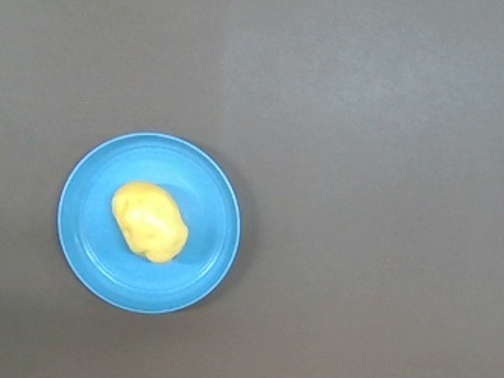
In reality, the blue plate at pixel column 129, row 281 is 20 centimeters wide.
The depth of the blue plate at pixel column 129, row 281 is 66 centimeters.
